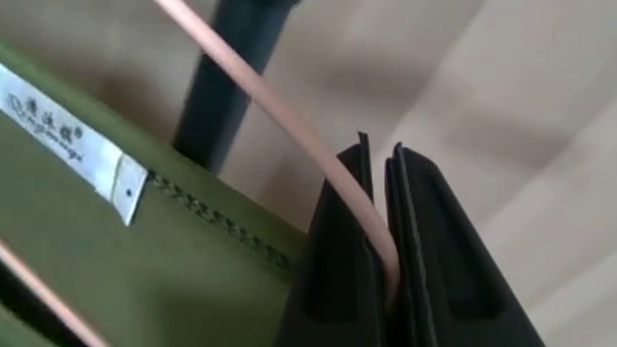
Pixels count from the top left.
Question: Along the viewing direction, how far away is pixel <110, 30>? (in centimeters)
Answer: 39.4 cm

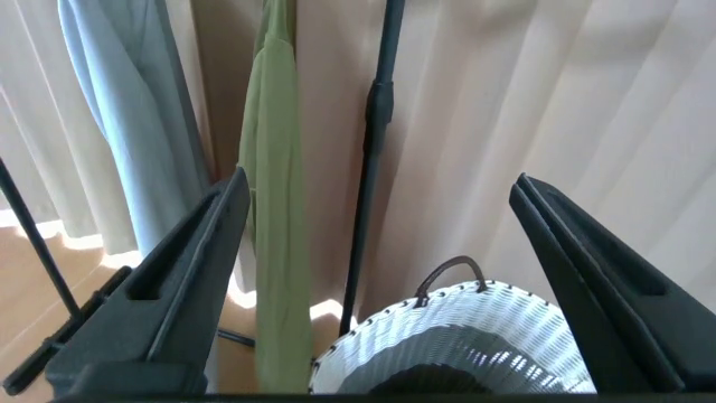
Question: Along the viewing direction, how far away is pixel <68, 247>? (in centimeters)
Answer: 112.6 cm

